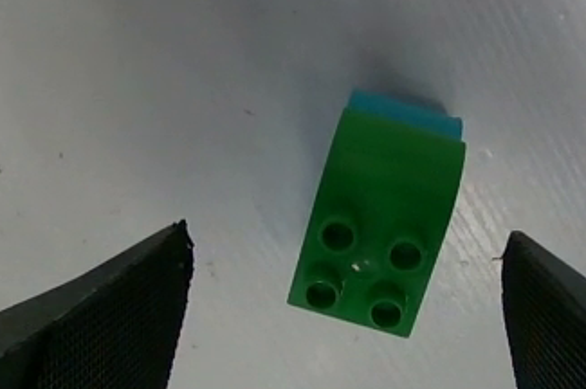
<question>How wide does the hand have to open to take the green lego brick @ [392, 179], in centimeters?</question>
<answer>3.1 centimeters</answer>
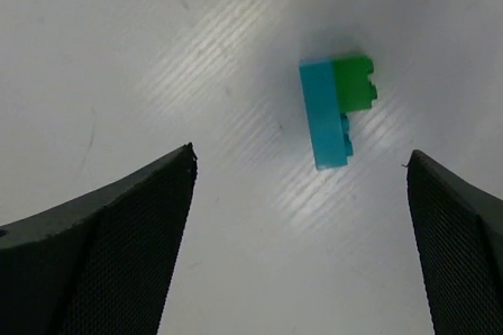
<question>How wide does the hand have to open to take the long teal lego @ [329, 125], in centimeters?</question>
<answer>1.9 centimeters</answer>
